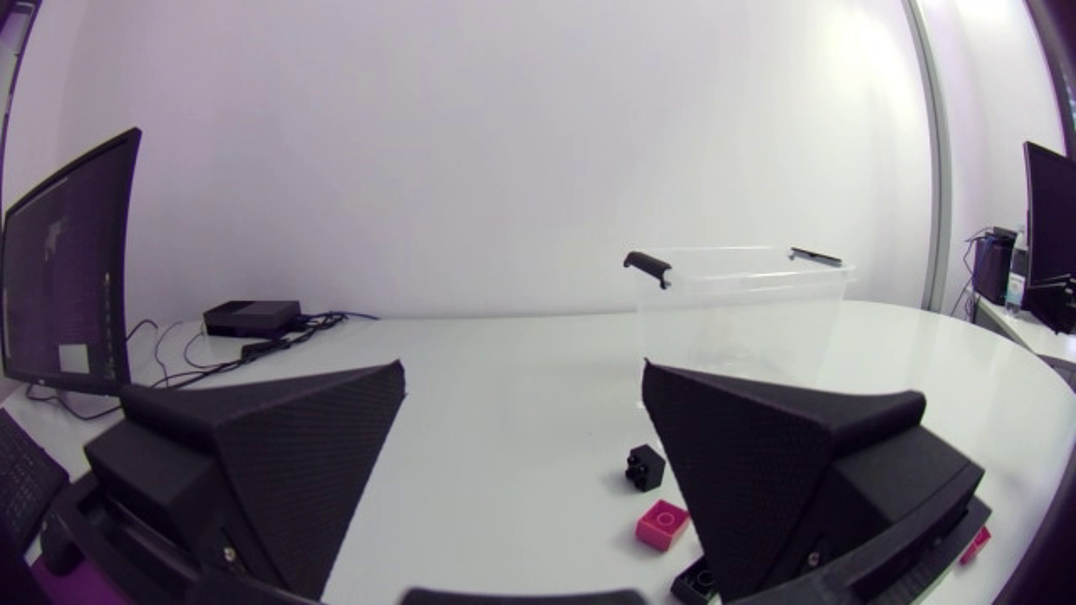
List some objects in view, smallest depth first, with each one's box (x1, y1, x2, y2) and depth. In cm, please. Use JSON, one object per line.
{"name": "pink toy block", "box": [636, 499, 689, 551], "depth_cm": 23.4}
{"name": "black toy block", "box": [625, 445, 666, 492], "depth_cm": 28.6}
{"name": "clear plastic box", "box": [624, 247, 854, 387], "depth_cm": 34.3}

